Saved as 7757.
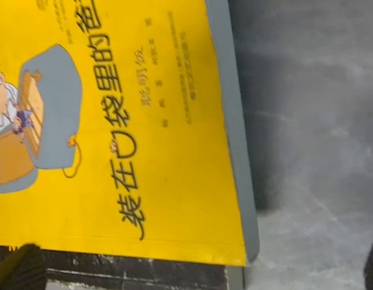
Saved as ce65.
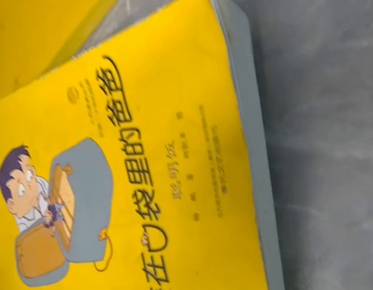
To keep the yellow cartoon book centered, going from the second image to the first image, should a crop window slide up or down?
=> Up
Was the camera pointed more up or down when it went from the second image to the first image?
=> Down
